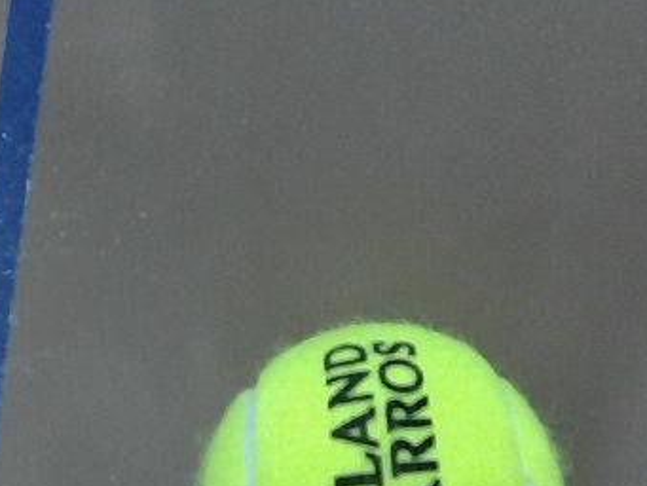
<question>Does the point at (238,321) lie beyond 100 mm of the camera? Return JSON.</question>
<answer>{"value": true}</answer>
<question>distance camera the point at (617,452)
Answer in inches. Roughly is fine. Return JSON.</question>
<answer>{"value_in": 8}</answer>
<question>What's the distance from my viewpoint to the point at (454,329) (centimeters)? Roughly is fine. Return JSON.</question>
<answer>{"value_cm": 21}</answer>
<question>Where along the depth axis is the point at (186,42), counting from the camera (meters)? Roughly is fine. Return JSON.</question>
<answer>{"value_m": 0.20}</answer>
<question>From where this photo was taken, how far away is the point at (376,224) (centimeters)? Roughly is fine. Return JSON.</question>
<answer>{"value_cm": 20}</answer>
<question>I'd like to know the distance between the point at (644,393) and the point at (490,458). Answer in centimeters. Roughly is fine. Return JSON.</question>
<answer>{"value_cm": 7}</answer>
